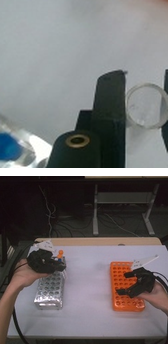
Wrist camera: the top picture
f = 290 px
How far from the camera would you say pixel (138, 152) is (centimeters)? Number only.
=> 28.3
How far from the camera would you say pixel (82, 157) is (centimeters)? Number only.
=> 6.7
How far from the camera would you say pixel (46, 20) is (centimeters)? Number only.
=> 36.4
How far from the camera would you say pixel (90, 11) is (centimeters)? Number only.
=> 36.2
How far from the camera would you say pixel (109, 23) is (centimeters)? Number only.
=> 35.1
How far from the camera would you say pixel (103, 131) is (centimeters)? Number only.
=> 7.8
